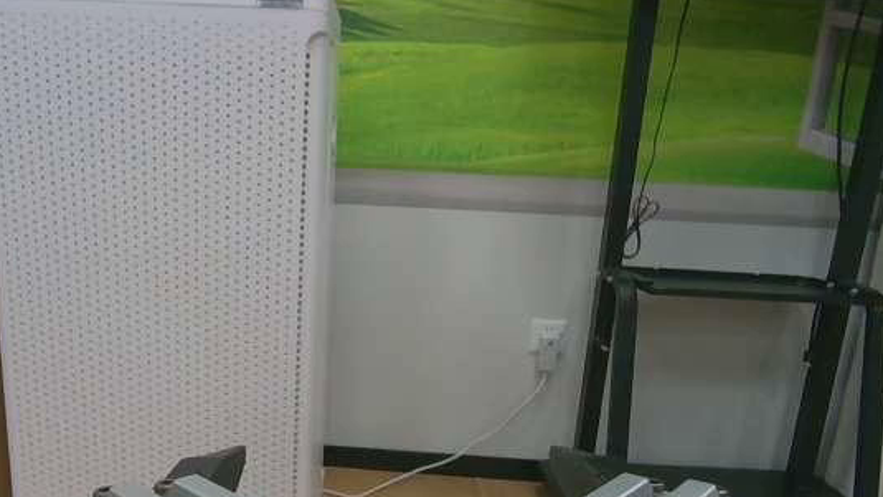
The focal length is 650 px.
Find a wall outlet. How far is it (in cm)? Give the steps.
Position in the image: (545, 332)
Endpoints: (544, 371), (549, 318)
Size in pixels = √((549 − 544)² + (371 − 318)²) = 53 px
True size ≈ 13.0 cm
Distance = focal length × true size / size in pixels = 650 × 13.0 / 53 = 159.4 cm
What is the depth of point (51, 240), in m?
1.080
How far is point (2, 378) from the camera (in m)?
1.147
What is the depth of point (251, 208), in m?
1.050
